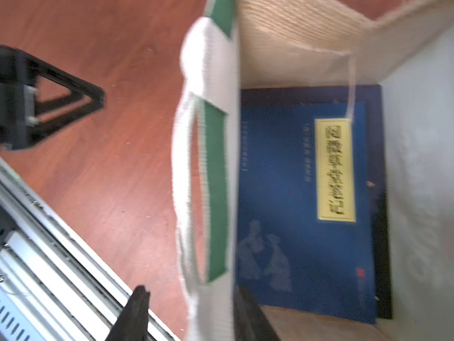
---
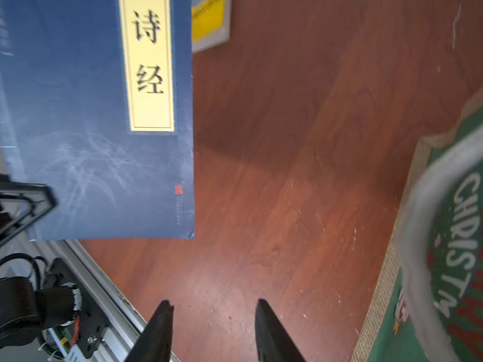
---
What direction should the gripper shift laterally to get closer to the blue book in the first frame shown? right
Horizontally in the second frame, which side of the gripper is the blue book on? left
